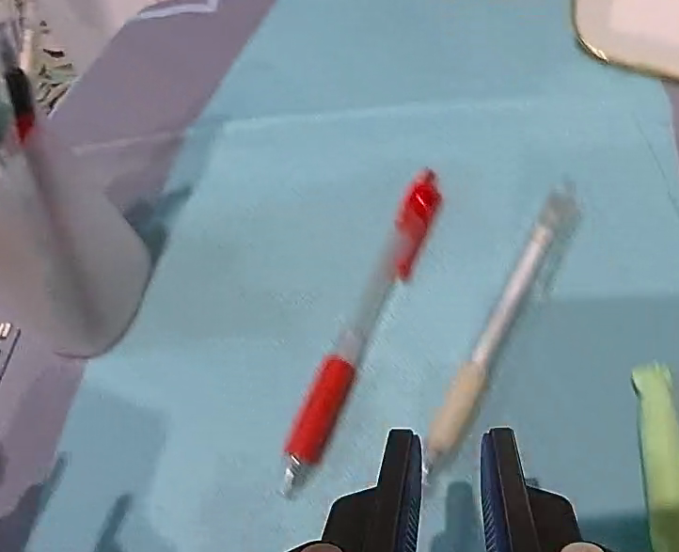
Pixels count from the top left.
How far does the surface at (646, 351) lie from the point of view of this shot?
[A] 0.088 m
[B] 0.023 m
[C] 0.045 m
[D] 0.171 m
D
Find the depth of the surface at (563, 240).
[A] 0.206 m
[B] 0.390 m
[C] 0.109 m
A
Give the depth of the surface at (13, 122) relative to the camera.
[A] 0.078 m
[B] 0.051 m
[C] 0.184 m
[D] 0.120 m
C
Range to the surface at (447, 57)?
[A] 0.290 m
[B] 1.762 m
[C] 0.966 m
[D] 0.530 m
A
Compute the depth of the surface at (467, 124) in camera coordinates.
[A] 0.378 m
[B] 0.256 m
B
